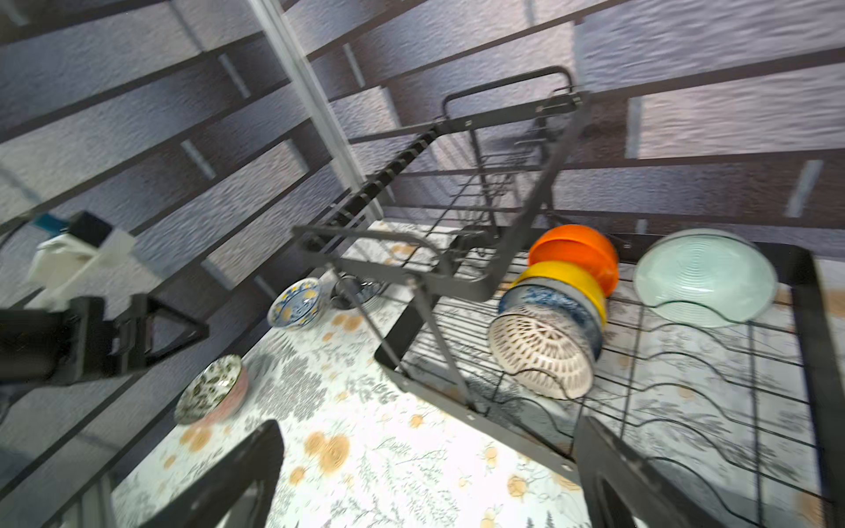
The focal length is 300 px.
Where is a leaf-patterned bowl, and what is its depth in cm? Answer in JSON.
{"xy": [300, 299], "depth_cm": 64.0}
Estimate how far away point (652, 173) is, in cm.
42.7
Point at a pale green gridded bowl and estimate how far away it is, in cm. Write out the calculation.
Location: (708, 268)
Endpoints: (697, 326), (715, 230)
Size in pixels = √((715 − 697)² + (326 − 230)²) = 98 px
Real size ≈ 10.7 cm
Depth = focal length × real size ÷ size in pixels = 300 × 10.7 ÷ 98 = 32.8 cm
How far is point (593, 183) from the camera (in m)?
0.481
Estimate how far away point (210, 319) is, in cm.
61.0
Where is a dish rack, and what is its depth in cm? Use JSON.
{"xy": [720, 404], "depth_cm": 28.7}
